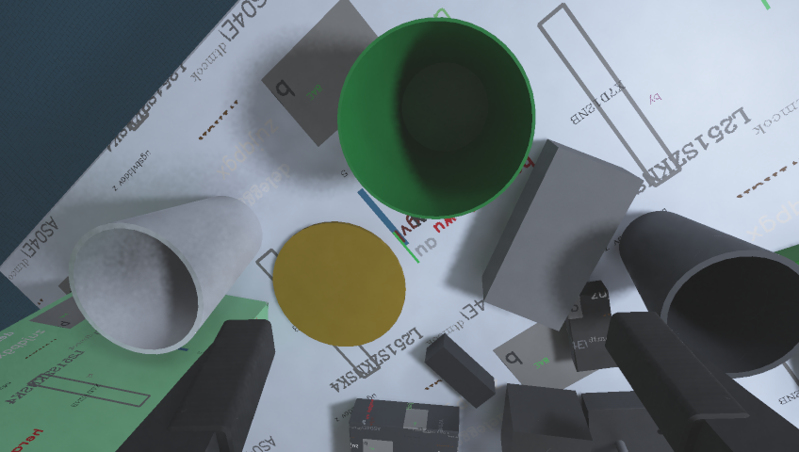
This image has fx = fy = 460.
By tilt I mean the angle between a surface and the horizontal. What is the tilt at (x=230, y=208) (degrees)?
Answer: 83 degrees.
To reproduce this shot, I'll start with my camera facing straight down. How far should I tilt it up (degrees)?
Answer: 20 degrees.
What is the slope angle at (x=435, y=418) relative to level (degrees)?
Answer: 90 degrees.
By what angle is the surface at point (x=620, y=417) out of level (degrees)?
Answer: 0 degrees.
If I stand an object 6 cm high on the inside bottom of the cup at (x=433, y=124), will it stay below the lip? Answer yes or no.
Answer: Yes.
